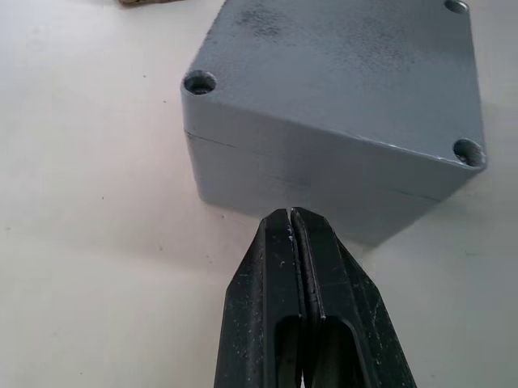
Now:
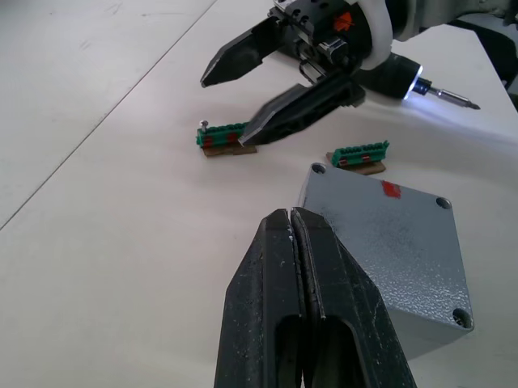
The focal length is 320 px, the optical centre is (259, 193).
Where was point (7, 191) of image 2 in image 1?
out of view
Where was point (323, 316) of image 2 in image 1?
on the gripper
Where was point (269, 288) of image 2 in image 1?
on the gripper
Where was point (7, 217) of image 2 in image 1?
out of view
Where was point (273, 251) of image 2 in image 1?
on the gripper
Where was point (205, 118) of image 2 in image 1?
out of view
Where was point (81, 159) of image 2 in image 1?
out of view
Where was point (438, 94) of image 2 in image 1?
out of view
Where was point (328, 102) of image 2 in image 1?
out of view
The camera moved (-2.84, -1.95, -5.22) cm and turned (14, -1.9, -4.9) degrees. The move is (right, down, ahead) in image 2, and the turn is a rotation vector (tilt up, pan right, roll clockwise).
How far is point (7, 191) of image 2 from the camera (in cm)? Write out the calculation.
In image 1: out of view, so can't triangulate
Estimated depth ≈ 20.1 cm
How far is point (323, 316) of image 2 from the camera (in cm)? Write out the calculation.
In image 1: it moves with the camera, so can't triangulate
Estimated depth ≈ 5.5 cm
